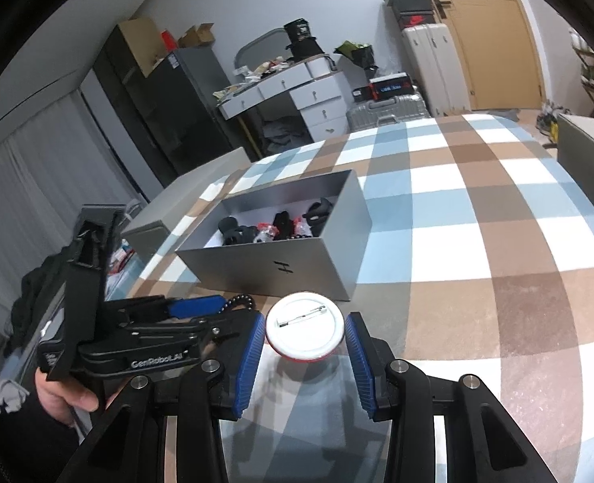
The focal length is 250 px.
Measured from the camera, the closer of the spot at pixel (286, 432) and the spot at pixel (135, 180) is the spot at pixel (286, 432).
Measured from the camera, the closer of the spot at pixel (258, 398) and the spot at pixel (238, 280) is the spot at pixel (258, 398).
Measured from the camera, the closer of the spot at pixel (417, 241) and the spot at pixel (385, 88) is the spot at pixel (417, 241).
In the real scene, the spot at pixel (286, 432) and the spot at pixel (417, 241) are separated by seven inches, point to point.
